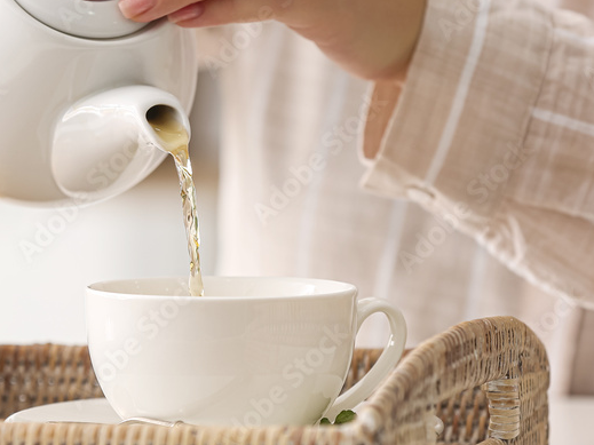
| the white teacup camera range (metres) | 0.555 |
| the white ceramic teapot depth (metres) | 0.582 |
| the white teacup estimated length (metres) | 0.113 |
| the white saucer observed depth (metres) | 0.614 |
